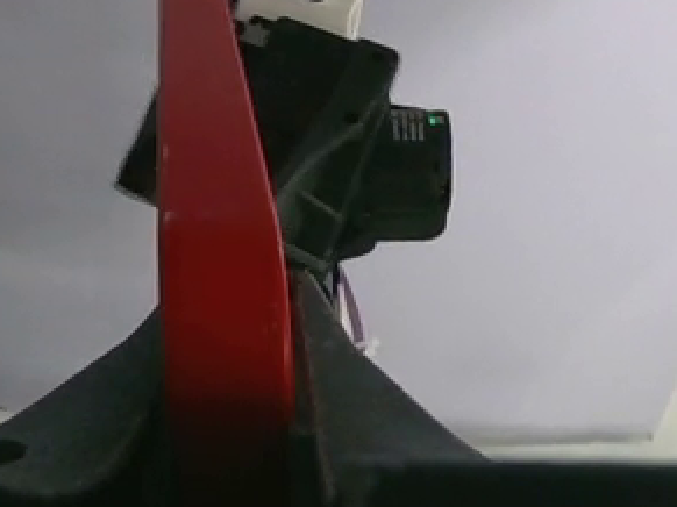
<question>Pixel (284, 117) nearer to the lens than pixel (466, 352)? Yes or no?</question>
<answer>Yes</answer>
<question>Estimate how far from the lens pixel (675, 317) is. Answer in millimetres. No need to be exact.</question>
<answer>1037</answer>
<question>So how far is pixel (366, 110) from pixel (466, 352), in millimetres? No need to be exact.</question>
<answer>687</answer>
